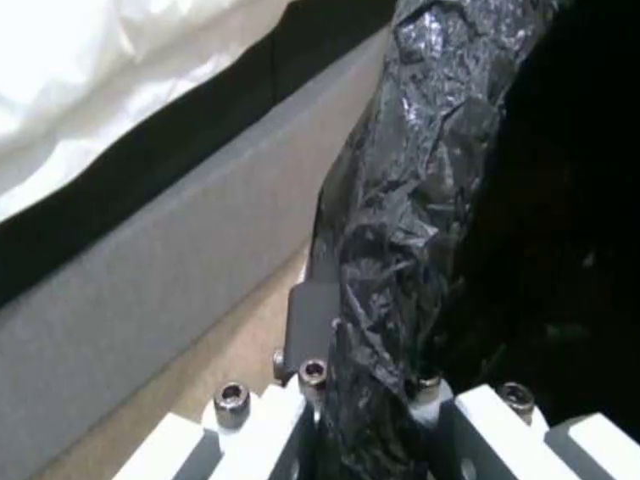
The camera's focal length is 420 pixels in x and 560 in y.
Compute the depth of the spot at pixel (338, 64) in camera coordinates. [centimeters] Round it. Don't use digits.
seventy-two centimetres
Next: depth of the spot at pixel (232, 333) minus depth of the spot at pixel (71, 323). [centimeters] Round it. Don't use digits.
seventeen centimetres
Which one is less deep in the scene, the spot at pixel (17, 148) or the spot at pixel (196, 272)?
the spot at pixel (17, 148)
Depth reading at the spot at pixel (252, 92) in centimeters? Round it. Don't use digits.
fifty-four centimetres
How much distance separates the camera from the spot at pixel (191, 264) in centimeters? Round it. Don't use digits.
fifty-one centimetres
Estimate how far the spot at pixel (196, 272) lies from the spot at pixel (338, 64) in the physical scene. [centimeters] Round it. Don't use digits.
thirty-eight centimetres
